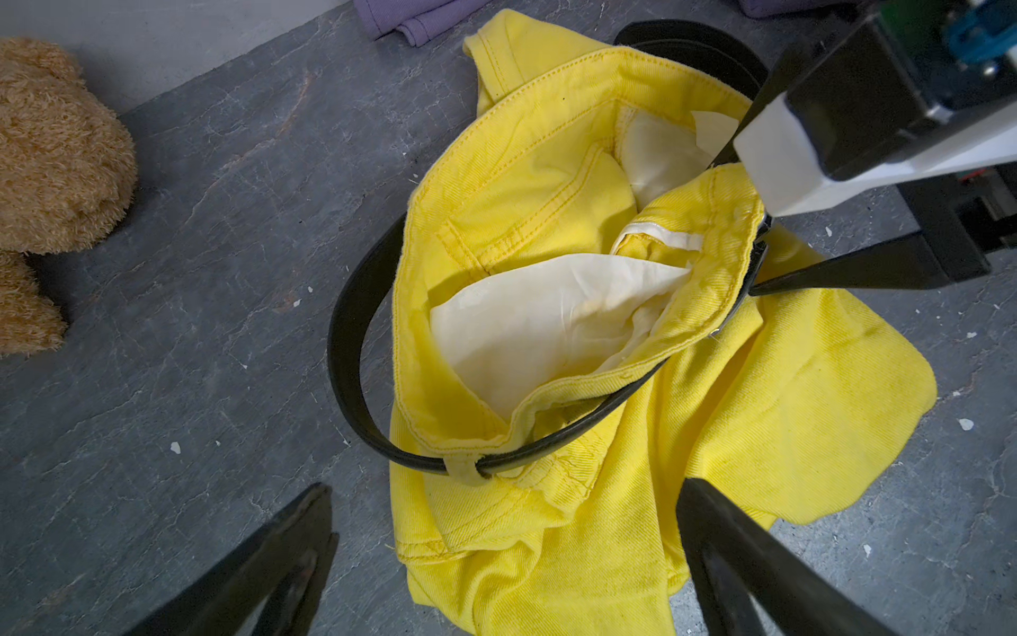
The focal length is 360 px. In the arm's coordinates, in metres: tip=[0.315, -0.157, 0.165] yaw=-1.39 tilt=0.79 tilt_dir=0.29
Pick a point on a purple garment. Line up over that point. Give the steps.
Purple garment: at (429, 20)
Going straight down, the gripper lands at: (528, 468)
Gap right in the image ≈ -0.085 m
Gap up in the image ≈ 0.353 m
Image right, in the arm's axes = (cos(yaw), sin(yaw)) = (cos(-1.39), sin(-1.39)) = (0.180, -0.984)
Image up, in the arm's axes = (-sin(yaw), cos(yaw)) = (0.984, 0.180)
Move = gap right × image right + gap up × image up = -0.085 × (0.180, -0.984) + 0.353 × (0.984, 0.180) = (0.332, 0.147) m
Goal = tip + move = (0.315, -0.157) + (0.332, 0.147) = (0.647, -0.010) m
Distance to move = √(0.332² + 0.147²) = 0.363 m
Already lined up (within 0.02 m)? 0.363 ≥ 0.02, so no
